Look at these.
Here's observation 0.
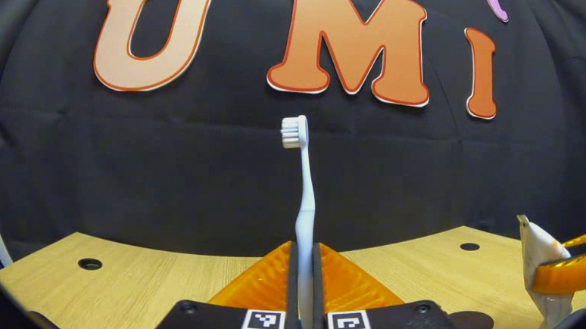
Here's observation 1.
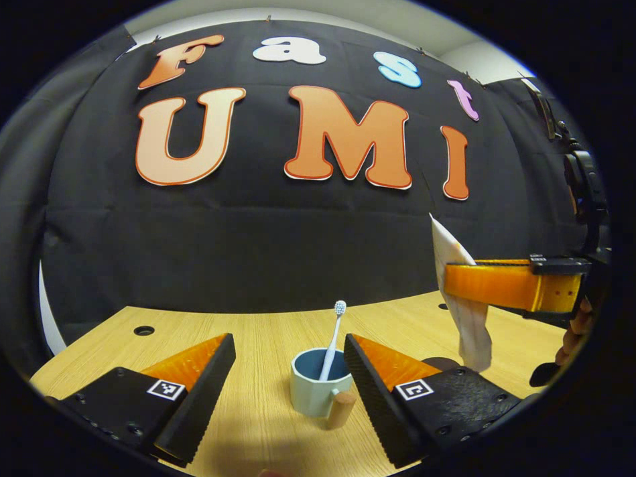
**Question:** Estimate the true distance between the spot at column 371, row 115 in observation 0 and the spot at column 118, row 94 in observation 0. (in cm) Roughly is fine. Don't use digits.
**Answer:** Fifty-seven centimetres.

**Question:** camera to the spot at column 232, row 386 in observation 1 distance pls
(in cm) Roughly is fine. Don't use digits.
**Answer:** Twenty-five centimetres.

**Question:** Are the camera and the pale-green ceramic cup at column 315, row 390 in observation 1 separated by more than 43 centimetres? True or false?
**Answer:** False.

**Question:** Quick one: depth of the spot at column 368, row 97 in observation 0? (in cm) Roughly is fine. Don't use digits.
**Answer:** Fifty centimetres.

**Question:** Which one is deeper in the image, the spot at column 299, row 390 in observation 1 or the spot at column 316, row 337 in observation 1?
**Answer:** The spot at column 316, row 337 in observation 1.

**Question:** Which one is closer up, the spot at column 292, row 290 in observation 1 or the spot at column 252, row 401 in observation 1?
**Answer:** The spot at column 252, row 401 in observation 1.

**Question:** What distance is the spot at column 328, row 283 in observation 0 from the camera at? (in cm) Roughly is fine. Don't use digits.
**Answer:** Nine centimetres.

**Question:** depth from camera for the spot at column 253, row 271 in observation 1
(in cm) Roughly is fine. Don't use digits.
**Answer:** Fifty-four centimetres.

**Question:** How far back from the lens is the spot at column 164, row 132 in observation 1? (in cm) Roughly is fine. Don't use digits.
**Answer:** Forty-one centimetres.

